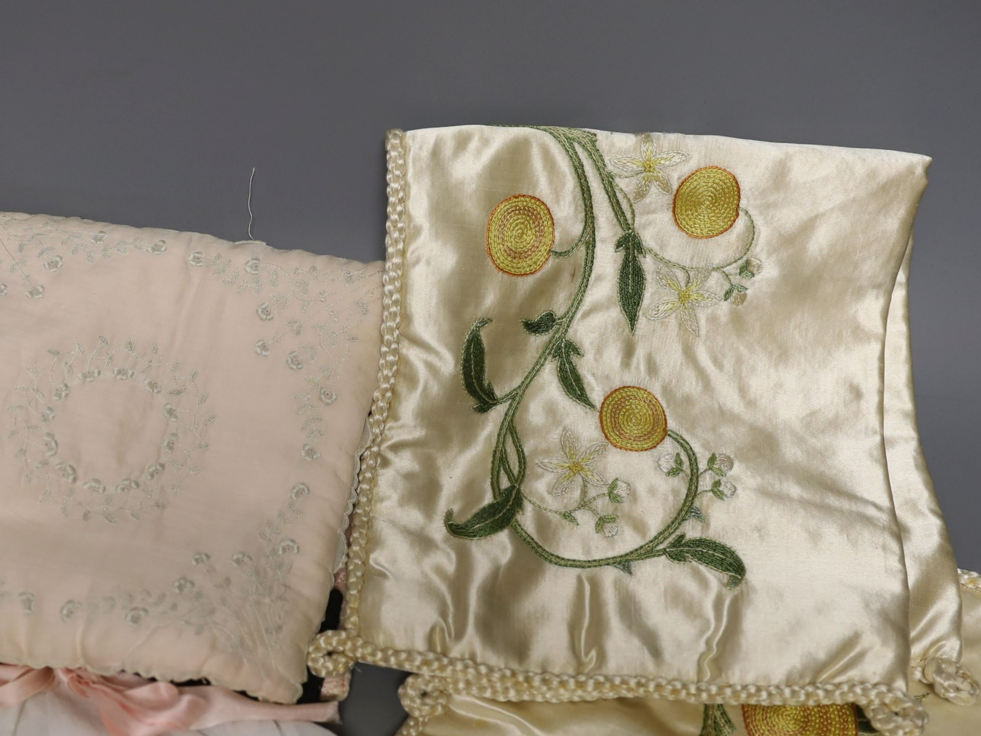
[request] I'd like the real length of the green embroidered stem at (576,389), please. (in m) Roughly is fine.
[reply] 0.23 meters
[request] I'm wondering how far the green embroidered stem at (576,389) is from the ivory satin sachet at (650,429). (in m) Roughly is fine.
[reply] 0.04 meters
